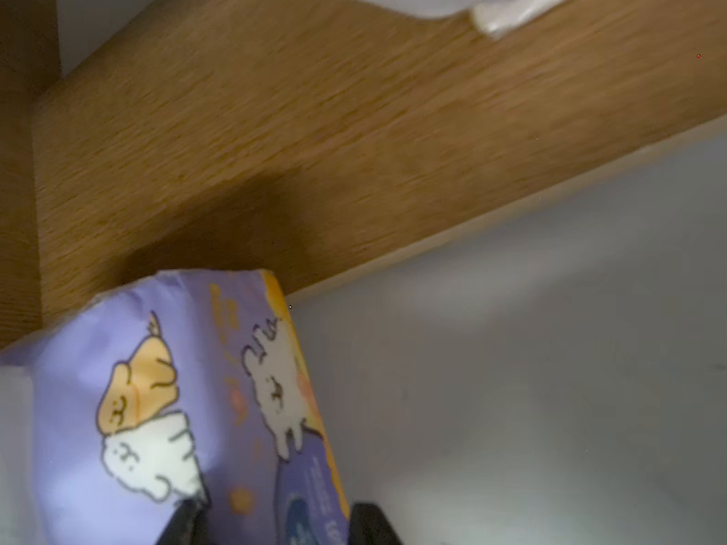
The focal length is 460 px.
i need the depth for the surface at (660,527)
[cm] Around 12.9 centimetres.
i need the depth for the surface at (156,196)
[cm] Around 16.7 centimetres.
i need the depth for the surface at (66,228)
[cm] Around 18.3 centimetres.
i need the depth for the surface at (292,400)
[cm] Around 12.6 centimetres.
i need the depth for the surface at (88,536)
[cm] Around 9.5 centimetres.
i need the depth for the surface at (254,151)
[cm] Around 15.2 centimetres.
